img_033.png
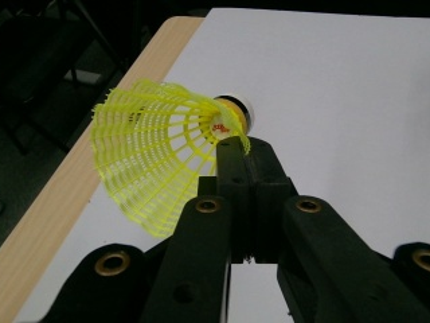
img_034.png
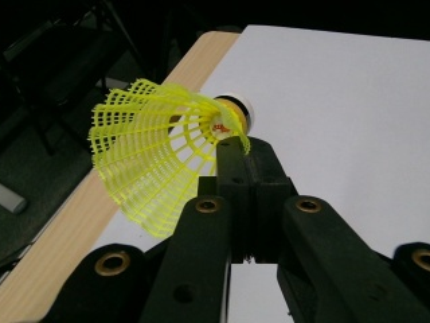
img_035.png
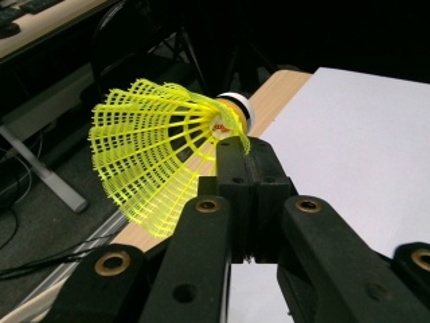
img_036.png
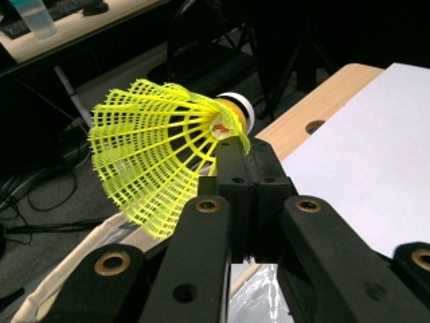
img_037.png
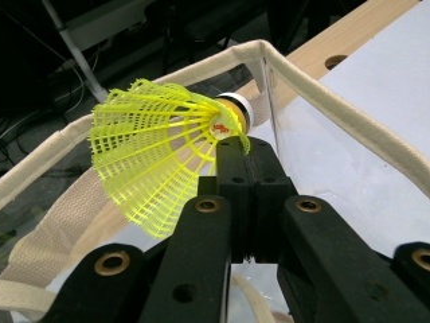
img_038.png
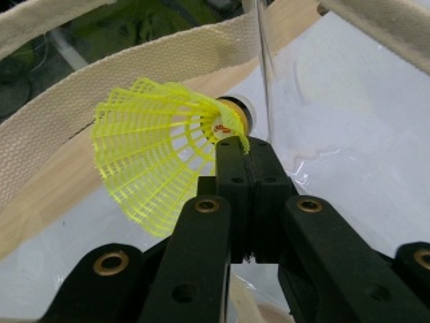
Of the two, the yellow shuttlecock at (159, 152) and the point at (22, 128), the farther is the yellow shuttlecock at (159, 152).
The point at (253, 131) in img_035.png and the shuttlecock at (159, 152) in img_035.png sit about 406mm from each other.
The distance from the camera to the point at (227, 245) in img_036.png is 63mm.
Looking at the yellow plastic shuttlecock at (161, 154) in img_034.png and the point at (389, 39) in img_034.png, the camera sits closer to the yellow plastic shuttlecock at (161, 154) in img_034.png.
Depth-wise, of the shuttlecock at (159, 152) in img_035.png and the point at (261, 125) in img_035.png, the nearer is the shuttlecock at (159, 152) in img_035.png.
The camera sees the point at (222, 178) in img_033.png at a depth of 88mm.
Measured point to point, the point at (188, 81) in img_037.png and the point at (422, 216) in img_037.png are 270mm apart.
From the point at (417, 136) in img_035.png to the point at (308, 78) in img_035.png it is 261mm.
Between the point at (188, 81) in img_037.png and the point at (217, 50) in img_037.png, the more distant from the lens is the point at (217, 50) in img_037.png.
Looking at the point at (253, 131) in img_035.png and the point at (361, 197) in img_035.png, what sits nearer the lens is the point at (361, 197) in img_035.png.
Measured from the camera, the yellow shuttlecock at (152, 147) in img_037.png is 161mm away.
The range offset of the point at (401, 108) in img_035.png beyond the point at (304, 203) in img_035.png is 404mm.
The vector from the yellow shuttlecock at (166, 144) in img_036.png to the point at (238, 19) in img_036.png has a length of 1377mm.
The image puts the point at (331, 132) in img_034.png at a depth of 373mm.
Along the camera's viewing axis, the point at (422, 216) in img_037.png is 279mm out.
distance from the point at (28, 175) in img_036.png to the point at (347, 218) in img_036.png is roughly 1761mm
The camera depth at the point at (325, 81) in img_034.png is 426mm.
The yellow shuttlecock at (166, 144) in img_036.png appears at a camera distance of 161mm.
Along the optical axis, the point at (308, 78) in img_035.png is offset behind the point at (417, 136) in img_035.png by 192mm.
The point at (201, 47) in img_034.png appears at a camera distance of 572mm.
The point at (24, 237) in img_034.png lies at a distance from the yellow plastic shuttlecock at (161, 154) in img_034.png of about 1278mm.
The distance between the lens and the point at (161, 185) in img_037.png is 163mm.
